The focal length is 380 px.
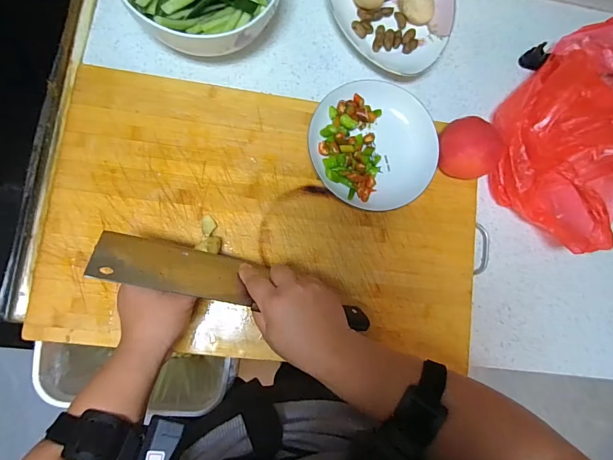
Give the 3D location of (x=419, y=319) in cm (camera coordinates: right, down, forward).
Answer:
(15.3, 12.0, 50.6)

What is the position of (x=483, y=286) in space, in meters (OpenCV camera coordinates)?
(0.256, 0.082, 0.542)

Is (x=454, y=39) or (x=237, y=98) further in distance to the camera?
(x=454, y=39)

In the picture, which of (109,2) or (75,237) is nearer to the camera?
(75,237)

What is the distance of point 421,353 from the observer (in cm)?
49.5

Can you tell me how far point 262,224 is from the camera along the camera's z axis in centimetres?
49.3

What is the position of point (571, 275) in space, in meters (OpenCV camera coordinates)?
(0.396, 0.068, 0.561)

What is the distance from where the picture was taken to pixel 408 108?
511 millimetres

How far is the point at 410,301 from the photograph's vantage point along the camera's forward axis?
50.8 centimetres

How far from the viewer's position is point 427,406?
316mm

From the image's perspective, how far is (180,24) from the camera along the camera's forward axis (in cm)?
46.8

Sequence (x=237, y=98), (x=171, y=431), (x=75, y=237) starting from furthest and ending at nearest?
(x=237, y=98)
(x=75, y=237)
(x=171, y=431)

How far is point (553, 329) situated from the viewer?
55.3cm

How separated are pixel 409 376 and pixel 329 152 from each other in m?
0.29

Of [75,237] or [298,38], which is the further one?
[298,38]

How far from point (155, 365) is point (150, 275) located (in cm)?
8.5

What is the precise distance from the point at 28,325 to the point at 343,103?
0.47m

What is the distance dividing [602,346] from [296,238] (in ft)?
1.59

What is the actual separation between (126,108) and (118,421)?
0.37 metres

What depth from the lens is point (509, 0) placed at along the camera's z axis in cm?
61.8

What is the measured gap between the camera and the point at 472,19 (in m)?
0.60

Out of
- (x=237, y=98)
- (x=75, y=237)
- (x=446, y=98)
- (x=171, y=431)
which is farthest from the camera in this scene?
(x=446, y=98)

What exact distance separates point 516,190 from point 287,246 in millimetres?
323
